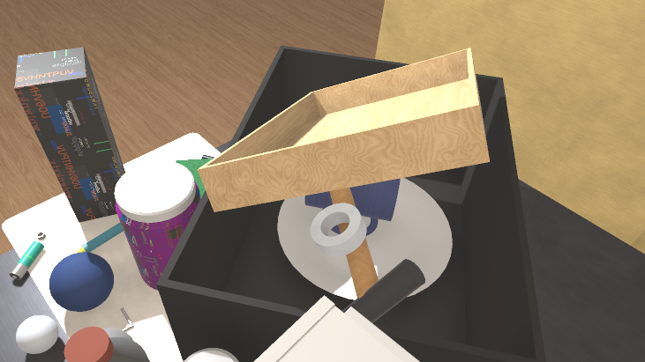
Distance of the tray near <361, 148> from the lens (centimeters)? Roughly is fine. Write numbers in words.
thirty-one centimetres
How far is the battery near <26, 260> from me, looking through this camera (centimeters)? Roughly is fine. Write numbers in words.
fifty-five centimetres
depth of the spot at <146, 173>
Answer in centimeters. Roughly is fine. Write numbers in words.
forty-eight centimetres
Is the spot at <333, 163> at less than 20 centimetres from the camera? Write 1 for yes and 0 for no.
0
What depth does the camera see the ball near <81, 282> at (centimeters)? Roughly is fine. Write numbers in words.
forty-eight centimetres
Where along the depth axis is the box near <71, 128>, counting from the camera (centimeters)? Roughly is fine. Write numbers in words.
fifty-one centimetres
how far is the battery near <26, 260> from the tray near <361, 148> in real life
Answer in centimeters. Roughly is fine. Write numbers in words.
forty-seven centimetres
